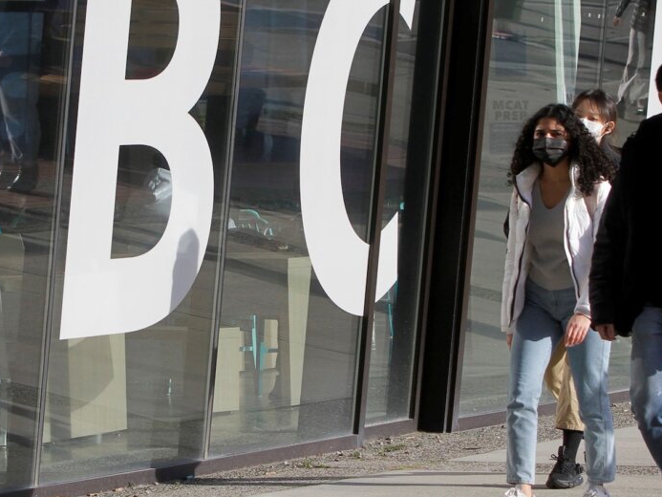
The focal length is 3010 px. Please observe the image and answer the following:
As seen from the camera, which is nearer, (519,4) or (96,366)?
(96,366)

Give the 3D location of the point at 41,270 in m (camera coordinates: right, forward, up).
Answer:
(-1.36, 14.18, -0.10)

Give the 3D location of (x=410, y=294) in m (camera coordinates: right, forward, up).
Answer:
(0.49, 18.67, -0.29)

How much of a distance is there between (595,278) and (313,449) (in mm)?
5736

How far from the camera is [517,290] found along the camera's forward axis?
1305cm

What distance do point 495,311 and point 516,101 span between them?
139 cm

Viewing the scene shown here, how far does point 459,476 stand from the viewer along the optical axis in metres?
15.5

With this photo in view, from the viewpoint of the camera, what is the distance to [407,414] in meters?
18.8

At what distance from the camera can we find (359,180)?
17544 millimetres

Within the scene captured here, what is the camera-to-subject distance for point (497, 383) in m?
19.8

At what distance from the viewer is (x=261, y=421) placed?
16775 millimetres

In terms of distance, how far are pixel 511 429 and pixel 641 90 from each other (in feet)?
29.2

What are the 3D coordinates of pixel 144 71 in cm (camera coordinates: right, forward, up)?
(-92, 1484, 88)

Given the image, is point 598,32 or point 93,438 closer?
point 93,438

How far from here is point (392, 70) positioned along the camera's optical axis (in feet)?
57.6

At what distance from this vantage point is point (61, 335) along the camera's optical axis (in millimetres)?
14463

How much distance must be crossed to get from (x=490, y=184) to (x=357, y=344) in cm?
186

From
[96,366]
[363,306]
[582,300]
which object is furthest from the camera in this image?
[363,306]

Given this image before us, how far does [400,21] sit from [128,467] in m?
3.74

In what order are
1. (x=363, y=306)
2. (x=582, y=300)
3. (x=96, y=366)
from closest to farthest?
(x=582, y=300) < (x=96, y=366) < (x=363, y=306)

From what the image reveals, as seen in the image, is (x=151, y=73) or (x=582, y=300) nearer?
(x=582, y=300)

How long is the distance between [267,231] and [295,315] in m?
0.75

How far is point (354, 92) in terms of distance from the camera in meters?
17.3
